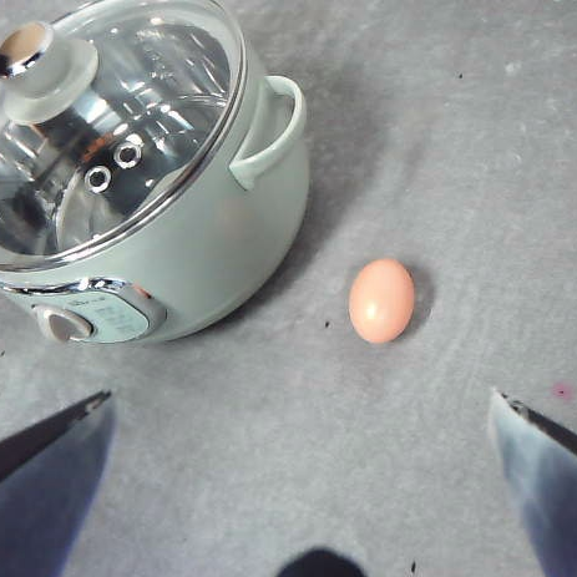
Input: Is the pot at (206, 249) on the gripper's line, within 5 centimetres?
Output: no
Input: Need the left-right offset of the egg wrt the fingertips. Answer in cm. Answer in a sentence.
Output: Compared with the fingertips, the egg sits off to the side by 4.3 centimetres right.
Input: Robot, how far forward along the gripper's pointing direction is the egg from your fingertips in cm? Answer in a sentence.
Output: Only counting the approach direction, the egg is forward of the fingertip plane by 21.4 centimetres.
Input: Is the gripper going to be short of the pot even after moving 40 centimetres in the direction it points?
Output: no
Input: How far ahead of the fingertips, in the direction they point, is the lid in cm? Answer in a sentence.
Output: The forward distance from the fingertips along the gripper's pointing direction to the lid is 34.8 centimetres.
Input: How should I move — left/right, up/down — so the gripper aims at the lid in cm? Answer in a sentence.
Output: To line the gripper up with the lid, it should move 17.3 centimetres left and 2.8 centimetres up.
